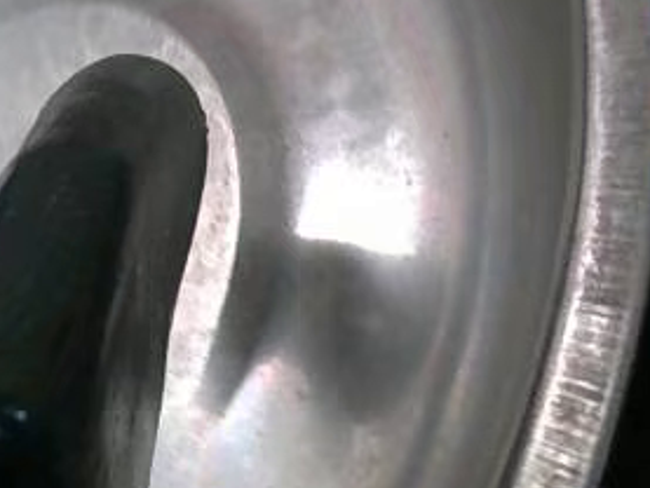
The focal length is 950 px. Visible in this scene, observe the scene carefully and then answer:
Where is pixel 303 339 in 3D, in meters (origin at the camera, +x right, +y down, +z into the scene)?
(-0.003, 0.012, 0.118)

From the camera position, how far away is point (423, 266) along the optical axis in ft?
0.356

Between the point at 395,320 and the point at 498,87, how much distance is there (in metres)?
0.029

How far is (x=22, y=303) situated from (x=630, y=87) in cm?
4.7

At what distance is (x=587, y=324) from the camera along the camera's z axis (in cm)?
6.6

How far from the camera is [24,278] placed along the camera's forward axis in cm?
6.2

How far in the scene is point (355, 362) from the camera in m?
0.112

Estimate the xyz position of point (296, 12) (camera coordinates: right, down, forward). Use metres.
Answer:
(-0.004, -0.033, 0.132)

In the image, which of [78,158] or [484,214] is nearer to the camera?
[78,158]

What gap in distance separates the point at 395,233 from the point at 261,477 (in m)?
0.034

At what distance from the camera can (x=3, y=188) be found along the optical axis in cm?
7.4

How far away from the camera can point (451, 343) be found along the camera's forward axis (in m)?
0.101

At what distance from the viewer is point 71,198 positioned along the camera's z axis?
68 mm

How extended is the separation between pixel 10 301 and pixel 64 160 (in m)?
0.016

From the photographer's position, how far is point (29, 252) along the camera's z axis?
6.4 cm

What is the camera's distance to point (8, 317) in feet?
0.197

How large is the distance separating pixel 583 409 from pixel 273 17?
0.087m

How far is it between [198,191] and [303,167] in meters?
0.024

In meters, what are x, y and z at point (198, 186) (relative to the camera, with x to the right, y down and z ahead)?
(-0.014, -0.007, 0.104)

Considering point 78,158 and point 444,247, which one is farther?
point 444,247

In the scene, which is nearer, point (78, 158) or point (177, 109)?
point (78, 158)
